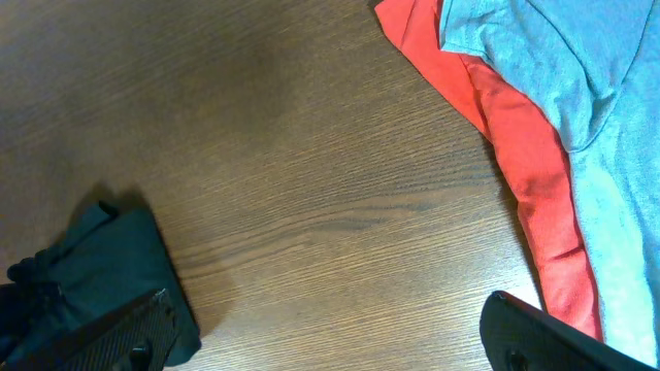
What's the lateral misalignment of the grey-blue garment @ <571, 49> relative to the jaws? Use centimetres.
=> Right by 15.2 centimeters
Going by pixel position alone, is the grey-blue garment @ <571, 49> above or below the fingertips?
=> Above
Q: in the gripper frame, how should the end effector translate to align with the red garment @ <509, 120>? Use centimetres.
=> Right by 12.2 centimeters / up by 1.7 centimeters
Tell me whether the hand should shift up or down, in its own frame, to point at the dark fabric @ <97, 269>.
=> Down
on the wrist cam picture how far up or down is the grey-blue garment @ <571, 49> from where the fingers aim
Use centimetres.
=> Up by 6.2 centimeters
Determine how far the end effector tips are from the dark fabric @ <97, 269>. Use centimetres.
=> 30.7 centimeters
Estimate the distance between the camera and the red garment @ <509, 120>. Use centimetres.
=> 22.4 centimeters
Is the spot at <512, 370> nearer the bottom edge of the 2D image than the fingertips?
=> Yes
